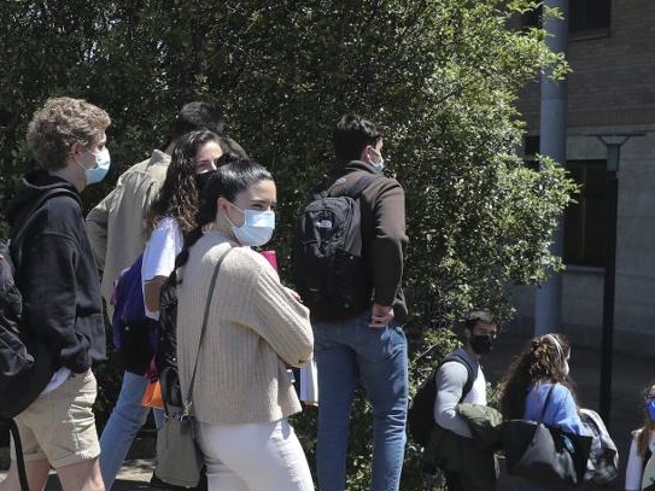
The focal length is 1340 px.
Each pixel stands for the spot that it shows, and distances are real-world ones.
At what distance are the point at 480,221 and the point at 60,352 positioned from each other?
19.1ft

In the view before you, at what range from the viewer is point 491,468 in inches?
291

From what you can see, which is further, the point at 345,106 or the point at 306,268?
the point at 345,106

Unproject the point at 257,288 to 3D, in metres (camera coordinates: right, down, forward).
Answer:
(-0.21, 0.13, 4.01)

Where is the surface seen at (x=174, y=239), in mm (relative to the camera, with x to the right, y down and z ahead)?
(-582, -24, 5076)

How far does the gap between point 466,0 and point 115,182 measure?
2864mm

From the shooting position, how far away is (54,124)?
14.8 ft

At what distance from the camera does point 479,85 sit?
950cm

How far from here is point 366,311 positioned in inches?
231

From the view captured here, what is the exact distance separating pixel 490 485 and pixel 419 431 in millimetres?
486

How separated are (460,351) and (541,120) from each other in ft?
48.2

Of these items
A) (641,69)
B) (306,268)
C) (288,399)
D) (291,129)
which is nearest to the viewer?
(288,399)

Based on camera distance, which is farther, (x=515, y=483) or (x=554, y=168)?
(x=554, y=168)

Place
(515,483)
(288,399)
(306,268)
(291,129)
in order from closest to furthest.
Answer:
(288,399)
(306,268)
(515,483)
(291,129)

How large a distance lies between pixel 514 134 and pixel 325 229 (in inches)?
174

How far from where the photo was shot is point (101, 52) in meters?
8.10

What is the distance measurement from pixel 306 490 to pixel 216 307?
0.63m

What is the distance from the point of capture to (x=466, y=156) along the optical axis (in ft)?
31.2

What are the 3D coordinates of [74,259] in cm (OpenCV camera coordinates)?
(-84, 5, 437)

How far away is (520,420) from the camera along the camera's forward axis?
709 cm

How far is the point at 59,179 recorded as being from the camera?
4.54 m

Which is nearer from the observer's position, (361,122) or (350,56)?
(361,122)

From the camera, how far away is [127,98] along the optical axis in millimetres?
8283
